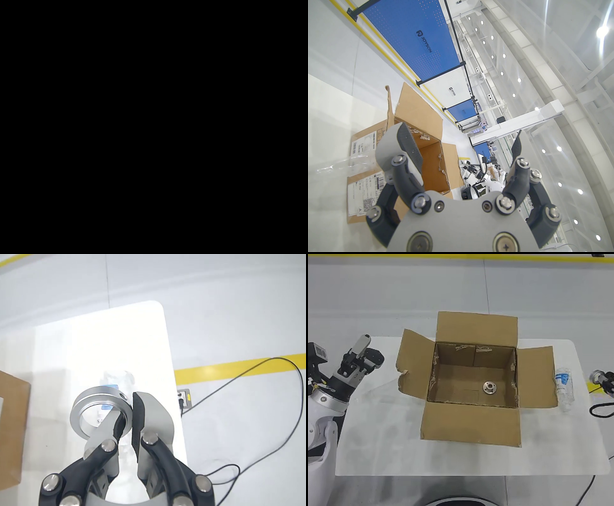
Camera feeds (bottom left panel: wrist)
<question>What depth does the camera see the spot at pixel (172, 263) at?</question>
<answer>1263 millimetres</answer>
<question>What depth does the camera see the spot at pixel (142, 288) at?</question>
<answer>1208 millimetres</answer>
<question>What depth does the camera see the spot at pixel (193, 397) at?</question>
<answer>914 millimetres</answer>
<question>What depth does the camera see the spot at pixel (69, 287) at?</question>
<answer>1278 millimetres</answer>
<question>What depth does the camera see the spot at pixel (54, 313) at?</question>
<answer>1191 millimetres</answer>
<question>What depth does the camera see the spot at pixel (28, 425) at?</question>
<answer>302 millimetres</answer>
